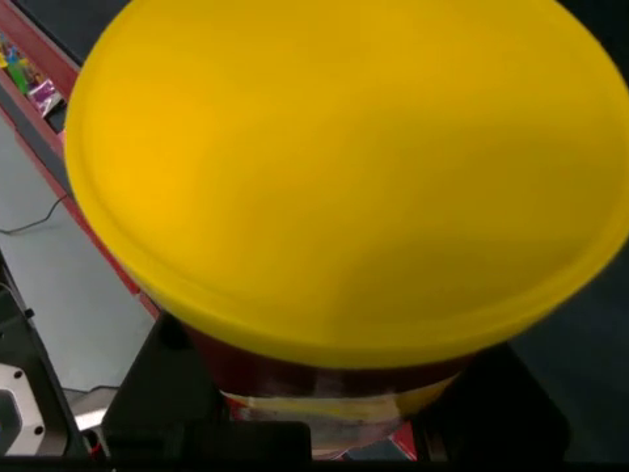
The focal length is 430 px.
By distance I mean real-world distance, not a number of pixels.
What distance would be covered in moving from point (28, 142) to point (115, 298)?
2.190 ft

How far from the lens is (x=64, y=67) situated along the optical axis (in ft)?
1.307

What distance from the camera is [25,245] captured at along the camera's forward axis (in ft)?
4.124

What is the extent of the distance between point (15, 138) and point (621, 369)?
174.3 cm

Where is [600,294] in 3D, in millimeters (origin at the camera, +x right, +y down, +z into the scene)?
(176, 36, 285)

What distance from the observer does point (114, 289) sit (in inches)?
46.81

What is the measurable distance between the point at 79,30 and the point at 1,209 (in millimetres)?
1175

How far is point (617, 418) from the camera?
0.246m

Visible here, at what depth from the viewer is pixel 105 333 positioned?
1.130 meters

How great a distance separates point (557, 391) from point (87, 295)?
3.997ft

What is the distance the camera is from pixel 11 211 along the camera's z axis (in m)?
1.297

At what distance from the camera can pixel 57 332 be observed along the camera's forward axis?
113.6cm

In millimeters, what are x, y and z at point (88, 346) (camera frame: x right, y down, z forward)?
(-613, 301, 1116)

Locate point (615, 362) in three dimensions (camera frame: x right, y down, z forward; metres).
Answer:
(0.169, 0.072, 0.261)

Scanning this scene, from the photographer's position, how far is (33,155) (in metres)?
1.371

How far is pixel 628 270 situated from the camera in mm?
296
